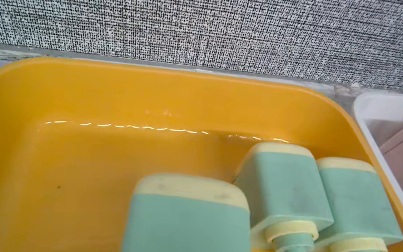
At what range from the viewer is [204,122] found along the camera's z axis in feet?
0.943

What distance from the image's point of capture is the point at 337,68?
1.527 feet

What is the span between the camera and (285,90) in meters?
0.274

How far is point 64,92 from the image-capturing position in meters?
0.237

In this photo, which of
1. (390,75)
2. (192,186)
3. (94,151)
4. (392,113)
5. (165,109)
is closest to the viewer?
(192,186)

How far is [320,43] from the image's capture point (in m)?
0.436

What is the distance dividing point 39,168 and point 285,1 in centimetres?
38.8

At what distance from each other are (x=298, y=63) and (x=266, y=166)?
0.314 metres

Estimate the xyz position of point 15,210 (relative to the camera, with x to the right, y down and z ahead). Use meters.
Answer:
(-0.164, 0.070, 0.188)

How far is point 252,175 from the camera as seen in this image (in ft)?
0.624

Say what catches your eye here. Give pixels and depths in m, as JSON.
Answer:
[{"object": "yellow tray", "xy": [85, 85], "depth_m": 0.238}, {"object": "mint green sharpener", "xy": [185, 234], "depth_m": 0.081}]

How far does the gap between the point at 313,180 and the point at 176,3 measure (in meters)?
0.295

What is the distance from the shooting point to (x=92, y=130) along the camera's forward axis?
0.840 feet

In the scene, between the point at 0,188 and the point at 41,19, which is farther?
the point at 41,19

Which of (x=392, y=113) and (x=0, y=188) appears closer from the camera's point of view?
(x=0, y=188)

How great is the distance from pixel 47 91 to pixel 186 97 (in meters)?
0.143

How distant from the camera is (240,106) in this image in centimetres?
28.0

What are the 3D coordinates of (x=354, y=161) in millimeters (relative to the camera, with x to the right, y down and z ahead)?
(124, 29, 210)
